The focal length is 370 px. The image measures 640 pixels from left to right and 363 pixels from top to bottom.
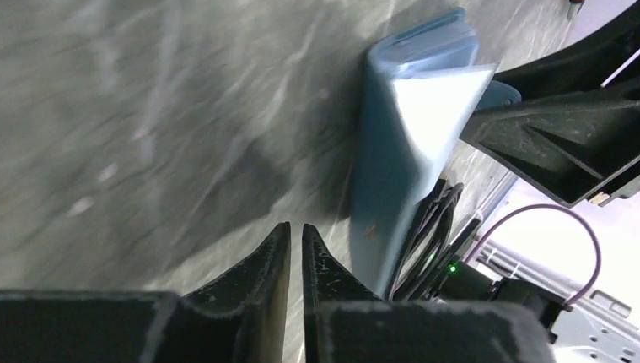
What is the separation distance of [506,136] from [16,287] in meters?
0.221

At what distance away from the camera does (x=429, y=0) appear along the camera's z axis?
0.569 ft

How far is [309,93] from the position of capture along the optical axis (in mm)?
140

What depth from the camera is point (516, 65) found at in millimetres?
337

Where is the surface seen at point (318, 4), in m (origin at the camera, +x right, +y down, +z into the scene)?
(-0.001, -0.059, 0.123)

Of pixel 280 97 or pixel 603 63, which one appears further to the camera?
pixel 603 63

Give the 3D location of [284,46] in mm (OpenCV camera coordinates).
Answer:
(-12, -45, 120)

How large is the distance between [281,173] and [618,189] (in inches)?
7.27

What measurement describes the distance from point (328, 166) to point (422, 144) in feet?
0.145

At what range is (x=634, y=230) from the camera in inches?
23.10

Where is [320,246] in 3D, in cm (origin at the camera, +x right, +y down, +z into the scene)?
(0.0, 2.0, 11.2)

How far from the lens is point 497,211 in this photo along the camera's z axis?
0.668 meters

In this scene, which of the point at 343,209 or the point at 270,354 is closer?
the point at 270,354

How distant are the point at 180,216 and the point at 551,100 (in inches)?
7.43

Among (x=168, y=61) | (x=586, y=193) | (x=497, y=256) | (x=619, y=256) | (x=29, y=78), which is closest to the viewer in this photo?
(x=29, y=78)

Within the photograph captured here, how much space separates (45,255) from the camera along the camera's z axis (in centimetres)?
9.2

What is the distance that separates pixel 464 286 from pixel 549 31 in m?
0.318

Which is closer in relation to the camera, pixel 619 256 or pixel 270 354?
pixel 270 354

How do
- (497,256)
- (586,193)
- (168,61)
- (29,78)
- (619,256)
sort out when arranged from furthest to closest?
1. (497,256)
2. (619,256)
3. (586,193)
4. (168,61)
5. (29,78)

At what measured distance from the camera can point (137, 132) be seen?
0.314ft

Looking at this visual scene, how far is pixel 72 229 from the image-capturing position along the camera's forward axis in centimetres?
9.4

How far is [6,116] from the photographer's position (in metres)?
0.073

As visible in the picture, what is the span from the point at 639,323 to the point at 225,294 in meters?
0.883
